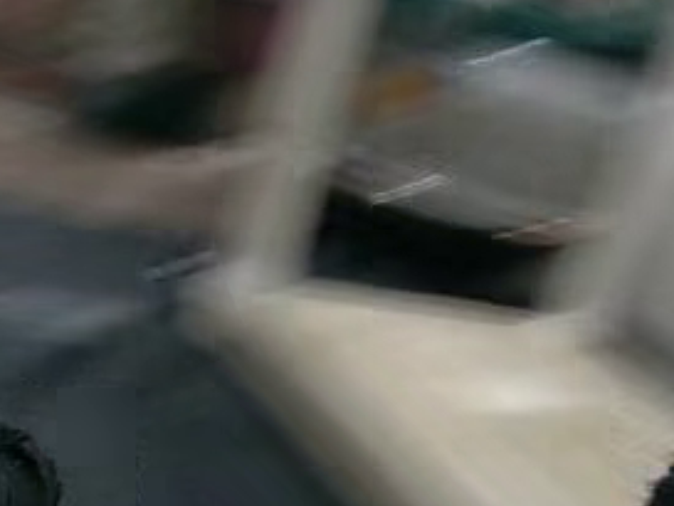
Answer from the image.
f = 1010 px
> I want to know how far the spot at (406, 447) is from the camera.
About 59.3 cm.
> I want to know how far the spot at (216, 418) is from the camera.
About 59.3 cm.
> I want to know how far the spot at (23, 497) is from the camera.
About 9.2 cm.
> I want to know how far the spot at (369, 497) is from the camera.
About 56.5 cm.
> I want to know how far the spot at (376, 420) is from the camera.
About 61.6 cm.
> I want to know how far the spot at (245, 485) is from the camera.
About 52.8 cm.
